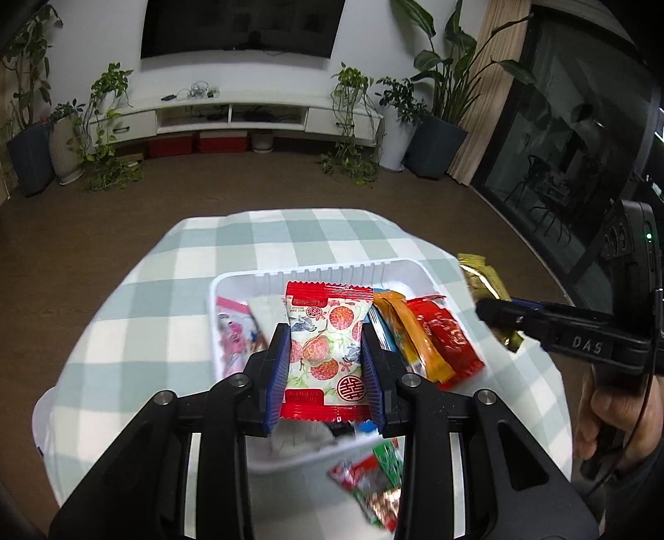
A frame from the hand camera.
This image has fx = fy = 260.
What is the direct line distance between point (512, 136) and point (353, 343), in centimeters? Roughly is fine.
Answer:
about 291 centimeters
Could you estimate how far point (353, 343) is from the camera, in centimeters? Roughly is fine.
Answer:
about 11 centimeters
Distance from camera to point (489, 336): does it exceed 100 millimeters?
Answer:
yes
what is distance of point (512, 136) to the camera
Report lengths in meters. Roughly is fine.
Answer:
about 1.84 meters
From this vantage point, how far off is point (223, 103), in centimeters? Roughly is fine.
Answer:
about 124 centimeters
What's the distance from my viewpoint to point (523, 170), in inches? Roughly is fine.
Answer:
about 75 inches
